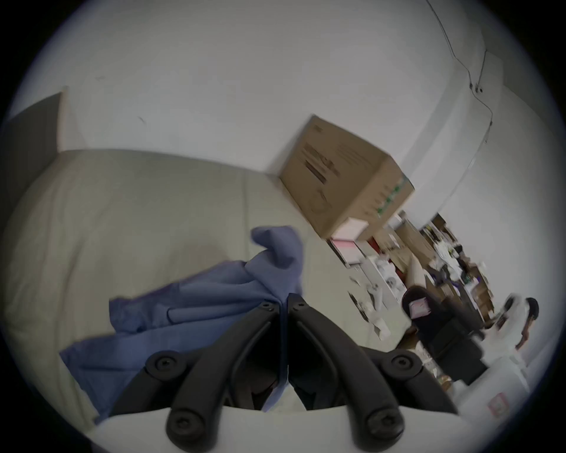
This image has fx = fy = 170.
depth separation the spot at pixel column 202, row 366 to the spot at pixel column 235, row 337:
0.020 m
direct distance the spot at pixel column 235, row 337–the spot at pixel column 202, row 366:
0.021 m
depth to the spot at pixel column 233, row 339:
0.059 m
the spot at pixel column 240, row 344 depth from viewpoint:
0.057 m
